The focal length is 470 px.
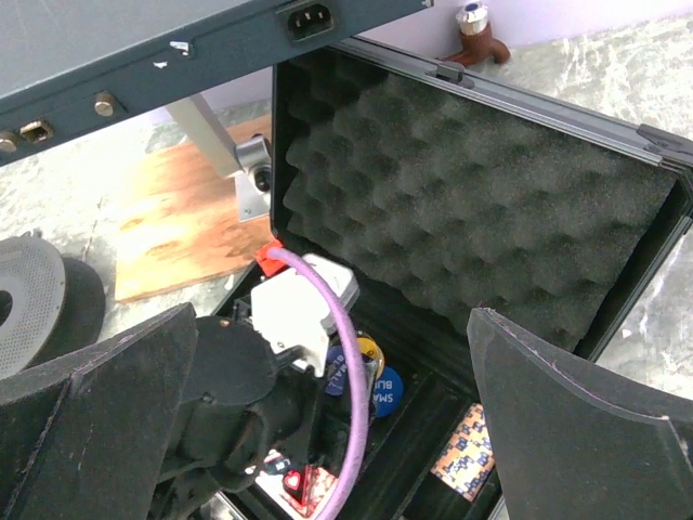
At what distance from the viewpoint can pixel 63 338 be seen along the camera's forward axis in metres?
0.535

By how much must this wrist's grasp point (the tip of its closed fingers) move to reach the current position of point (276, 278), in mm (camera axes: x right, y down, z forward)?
(-39, -6, 151)

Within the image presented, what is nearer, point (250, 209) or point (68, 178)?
point (250, 209)

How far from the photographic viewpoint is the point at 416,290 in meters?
0.426

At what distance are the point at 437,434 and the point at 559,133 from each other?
27.3cm

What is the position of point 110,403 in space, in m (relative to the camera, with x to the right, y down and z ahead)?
(-0.049, 0.030, 0.098)

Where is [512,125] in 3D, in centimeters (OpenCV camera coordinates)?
(10.7, -8.7, 30.1)

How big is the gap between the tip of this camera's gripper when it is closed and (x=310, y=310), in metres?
0.145

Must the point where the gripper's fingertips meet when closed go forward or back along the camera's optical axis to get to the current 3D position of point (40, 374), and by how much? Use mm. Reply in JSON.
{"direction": "back", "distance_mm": 59}

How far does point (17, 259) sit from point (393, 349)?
0.470 m

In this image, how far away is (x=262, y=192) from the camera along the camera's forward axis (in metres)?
0.580

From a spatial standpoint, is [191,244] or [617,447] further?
[191,244]

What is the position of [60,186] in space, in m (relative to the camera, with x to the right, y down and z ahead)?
(-0.435, -0.111, 0.708)

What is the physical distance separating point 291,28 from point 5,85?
0.558 feet

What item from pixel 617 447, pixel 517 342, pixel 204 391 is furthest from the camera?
pixel 204 391

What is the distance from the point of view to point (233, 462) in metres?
0.247

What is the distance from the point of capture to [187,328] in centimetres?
14.6

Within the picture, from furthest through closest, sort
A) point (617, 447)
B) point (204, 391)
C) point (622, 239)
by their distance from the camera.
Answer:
point (622, 239)
point (204, 391)
point (617, 447)

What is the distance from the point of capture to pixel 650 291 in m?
0.435

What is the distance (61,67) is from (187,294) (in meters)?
0.338

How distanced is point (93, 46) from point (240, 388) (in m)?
0.211

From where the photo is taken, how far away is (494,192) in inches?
13.15

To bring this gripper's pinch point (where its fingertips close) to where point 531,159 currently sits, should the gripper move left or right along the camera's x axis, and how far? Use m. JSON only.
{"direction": "right", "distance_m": 0.126}

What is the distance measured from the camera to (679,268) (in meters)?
0.438

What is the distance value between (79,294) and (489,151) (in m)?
0.497

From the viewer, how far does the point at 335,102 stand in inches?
15.55

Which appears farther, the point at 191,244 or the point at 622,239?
the point at 191,244
